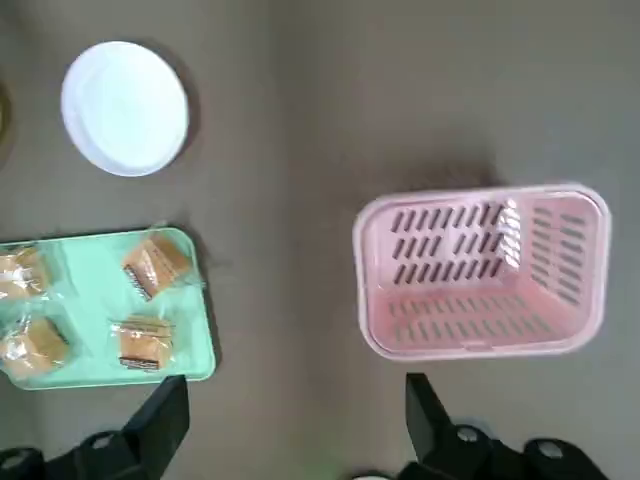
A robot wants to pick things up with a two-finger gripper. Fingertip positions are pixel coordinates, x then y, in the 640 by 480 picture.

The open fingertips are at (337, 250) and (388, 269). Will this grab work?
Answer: Yes

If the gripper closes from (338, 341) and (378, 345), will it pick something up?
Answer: No

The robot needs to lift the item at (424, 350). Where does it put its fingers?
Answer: [[445, 168], [451, 218]]

